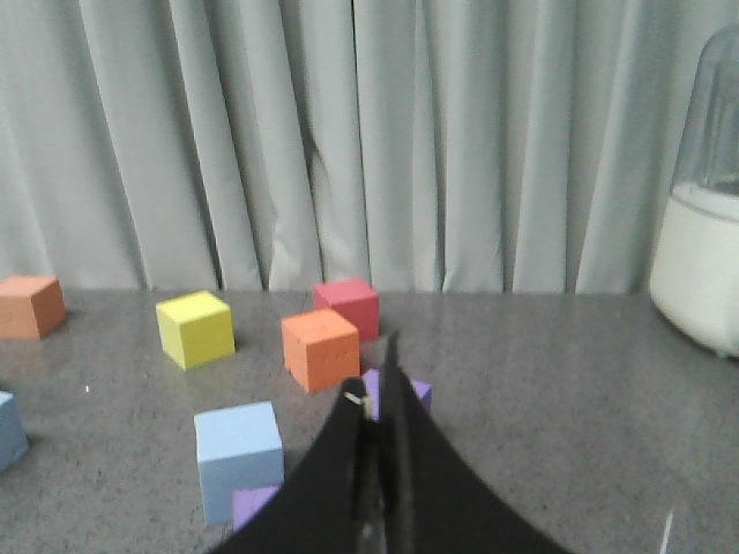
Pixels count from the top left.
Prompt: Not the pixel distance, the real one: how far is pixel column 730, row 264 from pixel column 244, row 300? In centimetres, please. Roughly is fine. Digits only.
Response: 59

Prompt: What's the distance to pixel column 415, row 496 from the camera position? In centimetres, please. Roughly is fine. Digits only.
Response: 7

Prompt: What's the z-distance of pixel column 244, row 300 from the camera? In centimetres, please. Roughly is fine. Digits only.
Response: 80

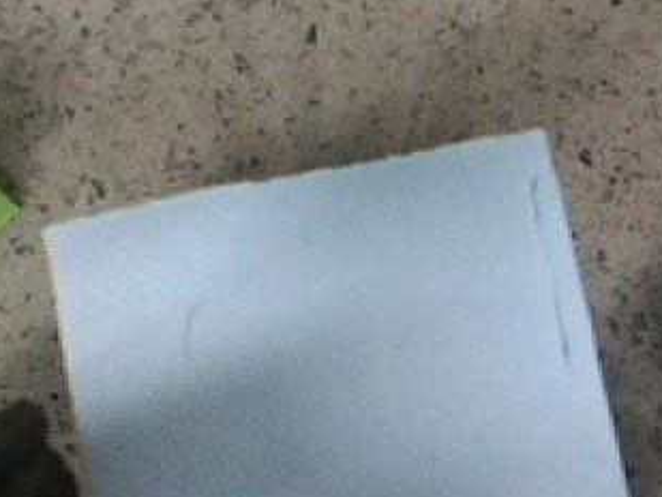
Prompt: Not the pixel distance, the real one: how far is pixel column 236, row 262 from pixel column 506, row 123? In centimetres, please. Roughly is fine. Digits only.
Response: 8

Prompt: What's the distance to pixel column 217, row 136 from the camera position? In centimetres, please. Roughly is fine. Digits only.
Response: 19

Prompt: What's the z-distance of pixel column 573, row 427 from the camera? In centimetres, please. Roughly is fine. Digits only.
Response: 12

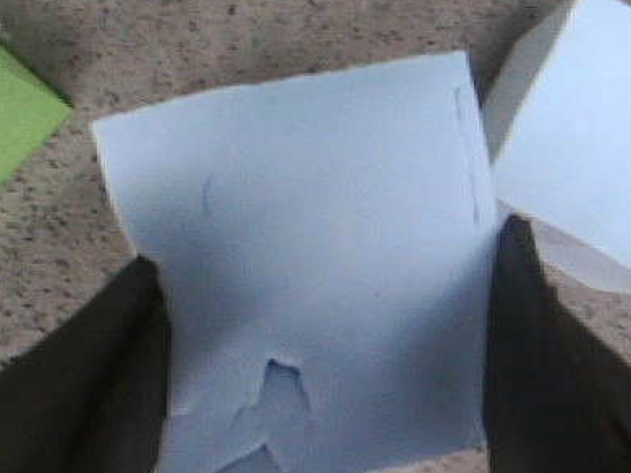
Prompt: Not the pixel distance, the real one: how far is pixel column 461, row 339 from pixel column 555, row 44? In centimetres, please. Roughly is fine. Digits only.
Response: 10

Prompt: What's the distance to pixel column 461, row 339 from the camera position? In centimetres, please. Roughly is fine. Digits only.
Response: 12

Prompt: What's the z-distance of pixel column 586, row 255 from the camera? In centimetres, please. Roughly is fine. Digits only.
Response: 20

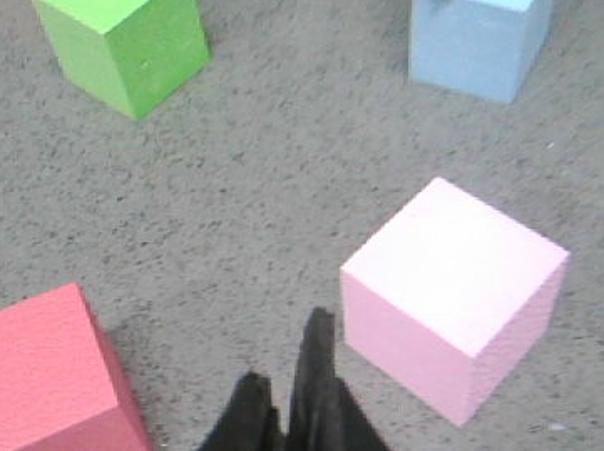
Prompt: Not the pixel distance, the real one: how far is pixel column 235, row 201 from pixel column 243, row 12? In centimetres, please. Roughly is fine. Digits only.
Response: 15

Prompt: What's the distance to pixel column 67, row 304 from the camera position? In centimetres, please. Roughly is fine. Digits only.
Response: 31

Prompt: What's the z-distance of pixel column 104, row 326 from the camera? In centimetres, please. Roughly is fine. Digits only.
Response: 38

